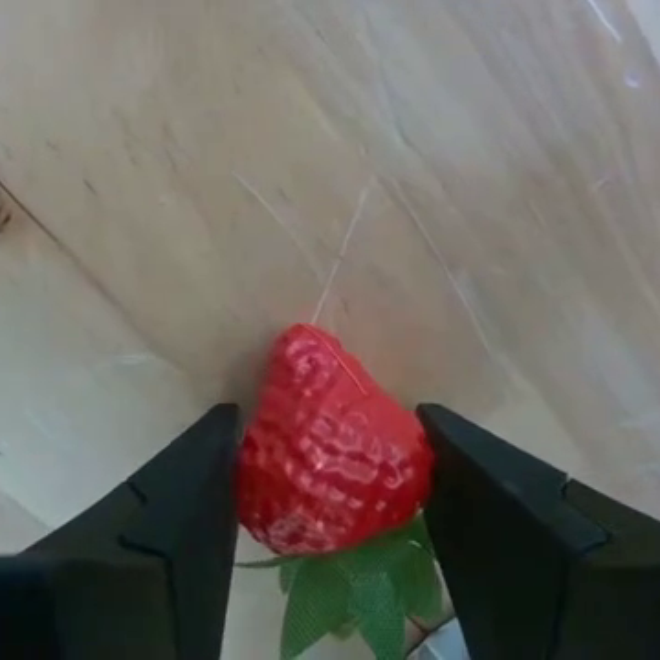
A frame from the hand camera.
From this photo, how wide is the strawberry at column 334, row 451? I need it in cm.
2.9 cm

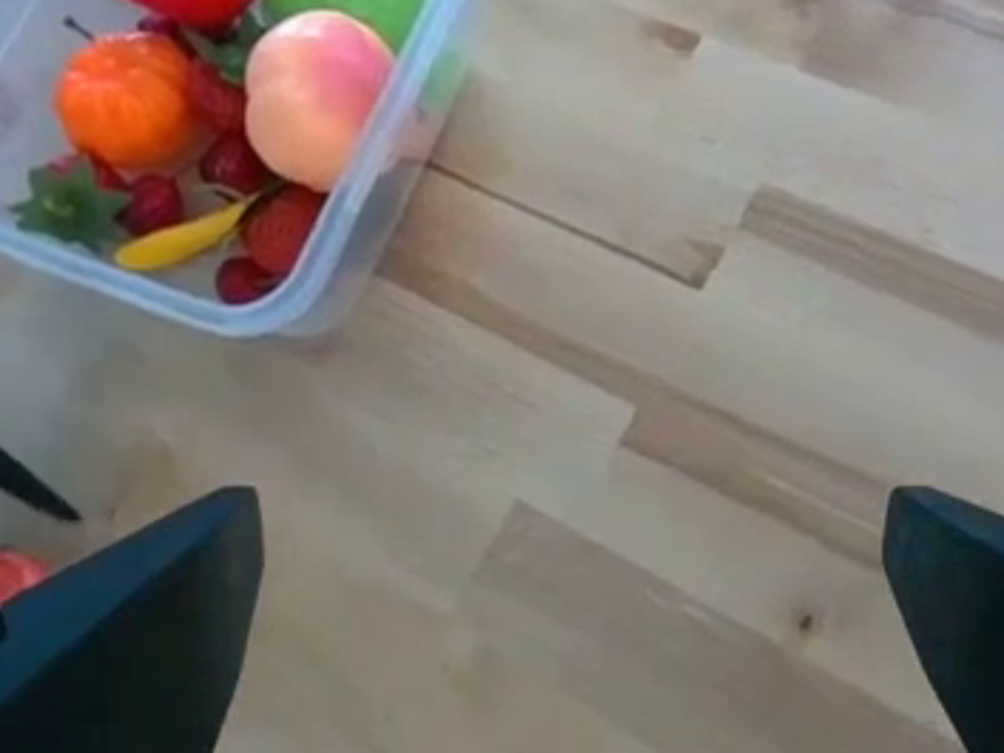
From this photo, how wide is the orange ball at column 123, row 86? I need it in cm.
4.7 cm

